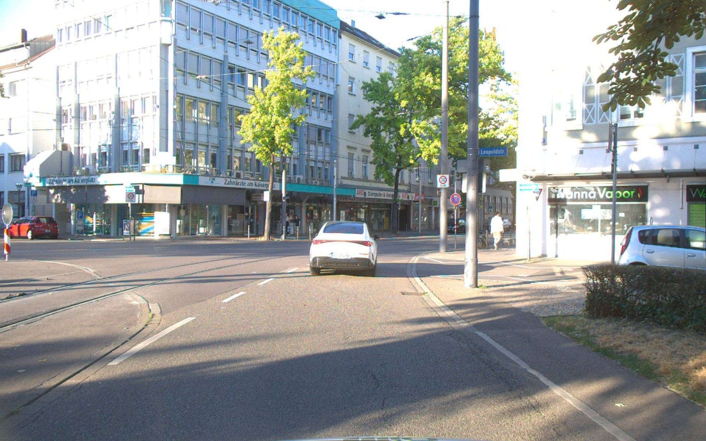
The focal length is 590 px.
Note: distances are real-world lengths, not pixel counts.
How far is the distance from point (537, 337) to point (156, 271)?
39.3 feet

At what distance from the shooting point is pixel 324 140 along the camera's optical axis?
178 ft

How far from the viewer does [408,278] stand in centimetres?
1650

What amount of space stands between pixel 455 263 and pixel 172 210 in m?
22.8

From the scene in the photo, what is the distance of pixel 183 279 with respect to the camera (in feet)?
47.9

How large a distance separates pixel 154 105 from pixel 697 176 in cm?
3223

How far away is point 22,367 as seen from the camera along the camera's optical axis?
238 inches

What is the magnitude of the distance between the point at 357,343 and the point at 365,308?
301cm

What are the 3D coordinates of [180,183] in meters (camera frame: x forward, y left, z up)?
(36.82, 11.04, 2.00)

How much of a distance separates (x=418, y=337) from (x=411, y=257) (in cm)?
1740

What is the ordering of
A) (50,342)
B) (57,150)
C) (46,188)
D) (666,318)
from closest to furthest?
1. (50,342)
2. (666,318)
3. (46,188)
4. (57,150)

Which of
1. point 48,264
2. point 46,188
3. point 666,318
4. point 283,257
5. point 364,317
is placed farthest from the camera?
point 46,188

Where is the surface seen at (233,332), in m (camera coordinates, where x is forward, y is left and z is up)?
(7.96, 1.68, -1.48)

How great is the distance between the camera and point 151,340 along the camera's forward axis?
289 inches

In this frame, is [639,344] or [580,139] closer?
[639,344]

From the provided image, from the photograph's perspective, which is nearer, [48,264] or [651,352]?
[651,352]

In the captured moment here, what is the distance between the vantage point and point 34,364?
20.1 feet

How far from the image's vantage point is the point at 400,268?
784 inches

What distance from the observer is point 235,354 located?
22.2 feet

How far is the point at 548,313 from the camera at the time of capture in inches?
390

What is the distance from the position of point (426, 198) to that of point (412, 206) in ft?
18.4

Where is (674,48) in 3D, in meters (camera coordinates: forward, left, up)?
(6.22, -3.32, 1.68)

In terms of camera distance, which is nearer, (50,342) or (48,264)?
(50,342)
